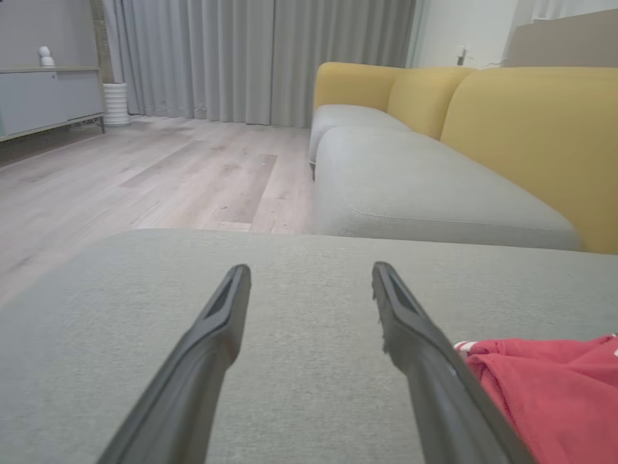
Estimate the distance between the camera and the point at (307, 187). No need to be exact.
1797 millimetres
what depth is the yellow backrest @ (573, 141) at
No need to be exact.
781 millimetres
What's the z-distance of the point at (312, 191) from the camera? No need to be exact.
1743 millimetres
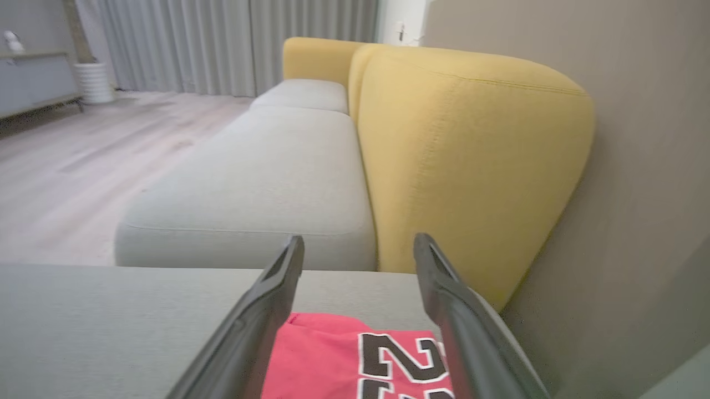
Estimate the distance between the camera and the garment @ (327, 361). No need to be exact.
238 millimetres
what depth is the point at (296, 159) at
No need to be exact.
808 millimetres
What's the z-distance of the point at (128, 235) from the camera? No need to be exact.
544 millimetres
